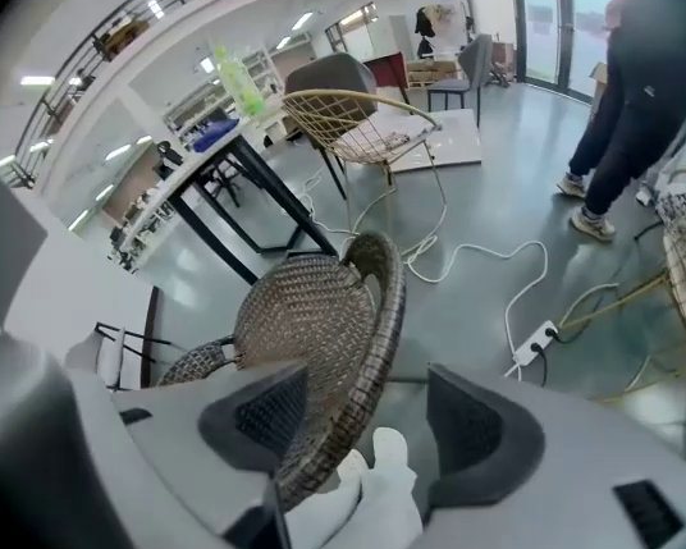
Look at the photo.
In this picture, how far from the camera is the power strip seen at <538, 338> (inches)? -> Roughly 19.4 inches.
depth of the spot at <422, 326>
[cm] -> That's 71.6 centimeters.
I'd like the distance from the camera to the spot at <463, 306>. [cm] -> Somewhere near 68.4 centimeters.
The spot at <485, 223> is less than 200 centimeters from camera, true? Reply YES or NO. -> YES
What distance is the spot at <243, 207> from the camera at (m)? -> About 1.950 meters.
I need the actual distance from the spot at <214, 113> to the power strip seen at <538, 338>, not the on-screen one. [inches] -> Roughly 68.7 inches in a straight line.
